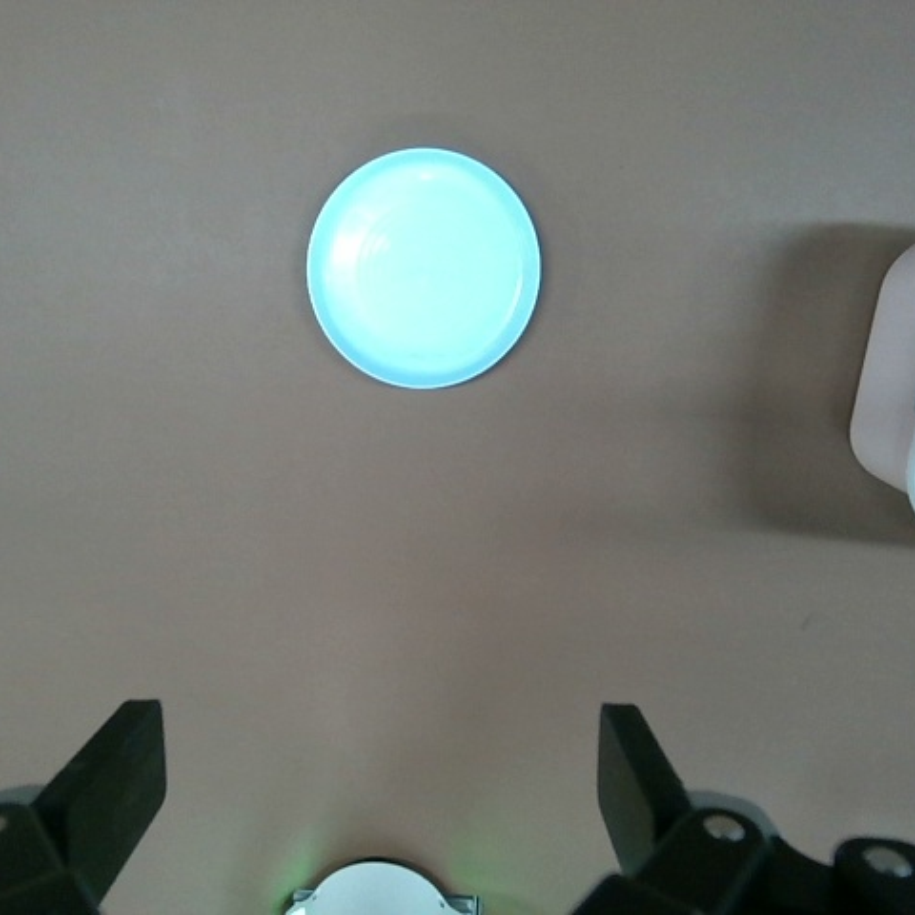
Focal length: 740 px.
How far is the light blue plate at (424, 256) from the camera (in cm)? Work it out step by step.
Real size ≈ 18.5 cm
Edges: (424, 149), (424, 387)
Size in pixels = 387 - 149 = 238 px
Depth = focal length · real size / size in pixels = 740 · 18.5 / 238 = 57.5 cm
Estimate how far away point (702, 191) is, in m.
0.58
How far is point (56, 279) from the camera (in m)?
0.62
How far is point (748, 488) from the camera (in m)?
0.63
